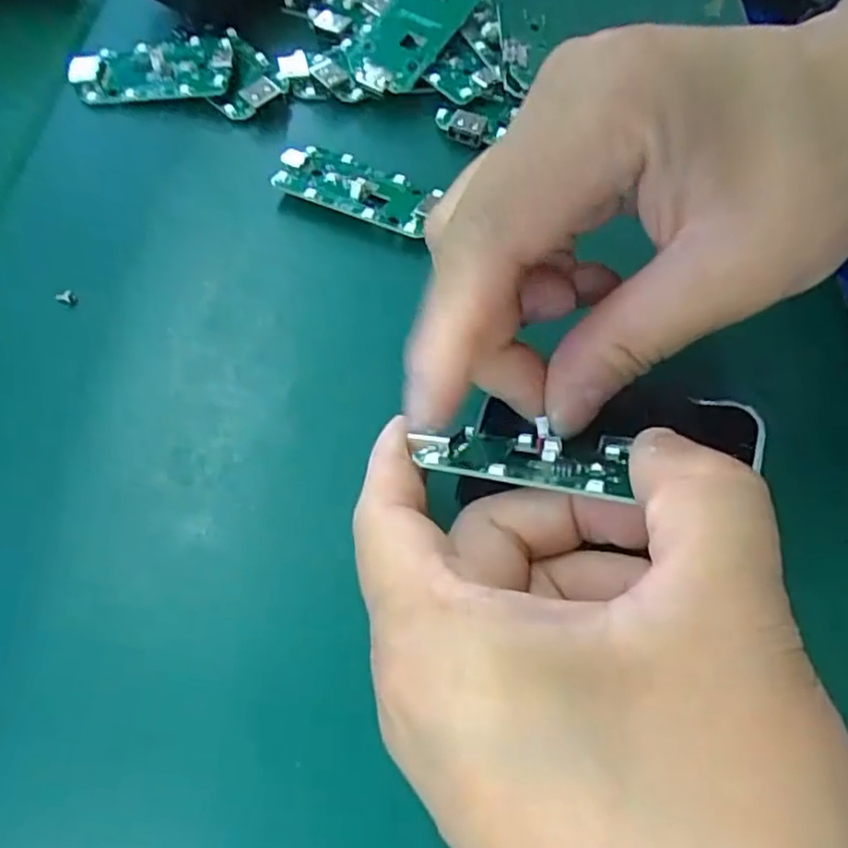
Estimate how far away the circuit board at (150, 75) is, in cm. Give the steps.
Edges: (67, 76), (233, 64)
True size ≈ 6.6 cm
Size in pixels = √((233 − 67)² + (76 − 64)²) = 166 px
Focal length ≈ 670 px
Depth = focal length × true size / size in pixels = 670 × 6.6 / 166 = 26.6 cm
